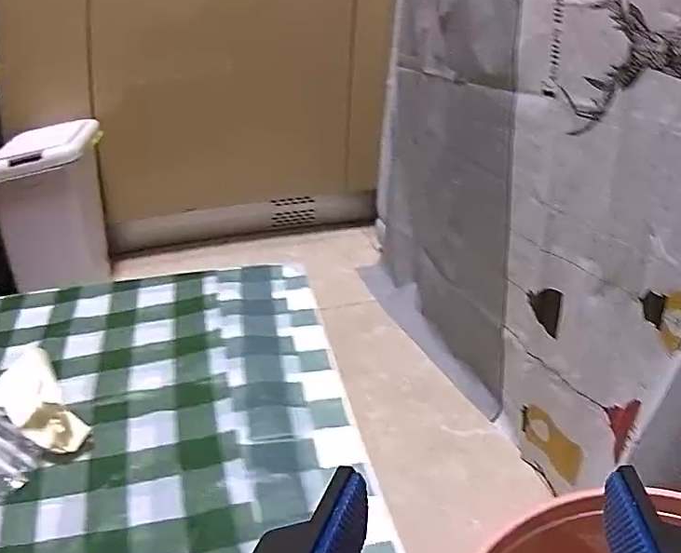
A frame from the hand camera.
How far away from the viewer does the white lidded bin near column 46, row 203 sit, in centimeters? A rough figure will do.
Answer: About 88 centimeters
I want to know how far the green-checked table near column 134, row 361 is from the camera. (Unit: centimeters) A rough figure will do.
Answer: About 40 centimeters
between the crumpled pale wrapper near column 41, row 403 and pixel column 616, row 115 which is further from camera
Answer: Pixel column 616, row 115
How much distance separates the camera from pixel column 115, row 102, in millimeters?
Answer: About 1070 millimeters
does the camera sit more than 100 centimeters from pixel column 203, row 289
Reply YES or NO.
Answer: NO
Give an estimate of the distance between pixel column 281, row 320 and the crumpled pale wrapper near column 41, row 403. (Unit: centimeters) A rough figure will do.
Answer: About 20 centimeters
